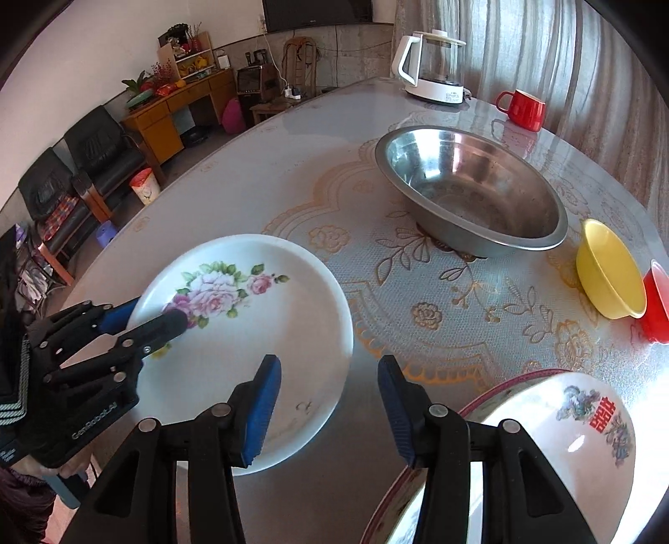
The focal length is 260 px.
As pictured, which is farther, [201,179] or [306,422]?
[201,179]

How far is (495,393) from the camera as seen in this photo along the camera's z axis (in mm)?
100

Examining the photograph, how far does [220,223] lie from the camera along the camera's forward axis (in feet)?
0.73

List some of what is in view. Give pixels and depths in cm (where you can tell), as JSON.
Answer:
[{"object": "yellow bowl", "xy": [611, 272]}, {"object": "red bowl", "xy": [657, 301]}, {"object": "red-rimmed plate", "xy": [481, 398], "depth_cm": 10.2}, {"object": "white kettle", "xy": [435, 71]}, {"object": "red mug", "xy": [523, 109]}, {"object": "steel bowl", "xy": [473, 188], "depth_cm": 21.6}]

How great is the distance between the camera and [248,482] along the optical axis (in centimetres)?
11.3

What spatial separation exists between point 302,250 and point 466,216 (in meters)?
0.16

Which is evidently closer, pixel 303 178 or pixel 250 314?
pixel 250 314

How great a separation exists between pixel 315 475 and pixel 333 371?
0.06 meters

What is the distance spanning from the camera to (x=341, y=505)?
0.10 metres

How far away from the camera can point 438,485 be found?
0.148ft

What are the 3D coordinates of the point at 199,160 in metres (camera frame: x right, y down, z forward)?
(-1.158, -1.194, 1.879)

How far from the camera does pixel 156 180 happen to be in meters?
1.68

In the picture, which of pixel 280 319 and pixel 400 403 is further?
pixel 280 319

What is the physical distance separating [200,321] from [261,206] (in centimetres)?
12.5

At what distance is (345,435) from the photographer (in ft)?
0.41

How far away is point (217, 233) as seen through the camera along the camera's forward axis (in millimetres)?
217

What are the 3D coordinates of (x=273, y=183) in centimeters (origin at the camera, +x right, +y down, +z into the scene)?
(-5.8, -11.5, 25.0)

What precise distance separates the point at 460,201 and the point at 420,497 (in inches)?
9.43
